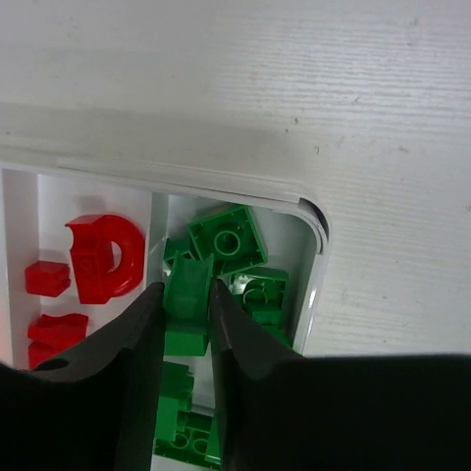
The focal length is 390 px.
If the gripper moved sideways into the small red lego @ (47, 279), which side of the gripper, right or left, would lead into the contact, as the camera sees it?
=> Left.
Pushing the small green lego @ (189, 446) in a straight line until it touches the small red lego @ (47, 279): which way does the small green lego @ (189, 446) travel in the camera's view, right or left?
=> Left.
